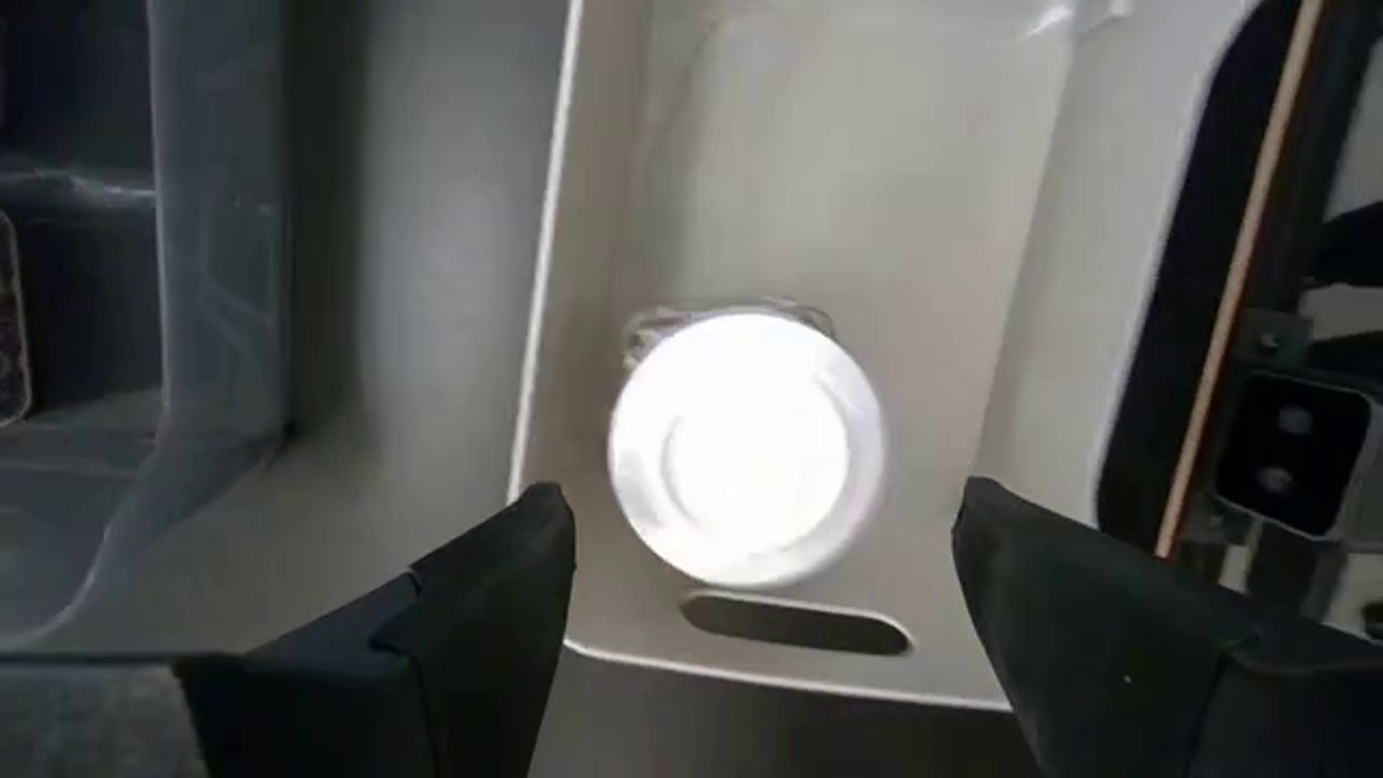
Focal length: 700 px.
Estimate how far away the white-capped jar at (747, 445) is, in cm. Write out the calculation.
Physical size ≈ 4.4 cm
Endpoints: (747, 307), (747, 588)
Size in the image = 588 - 307 = 281 px
Distance from the camera = focal length × physical size / size in the image = 700 × 4.4 / 281 = 11.0 cm
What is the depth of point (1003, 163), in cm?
20.3
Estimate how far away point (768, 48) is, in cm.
19.5
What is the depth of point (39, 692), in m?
0.04
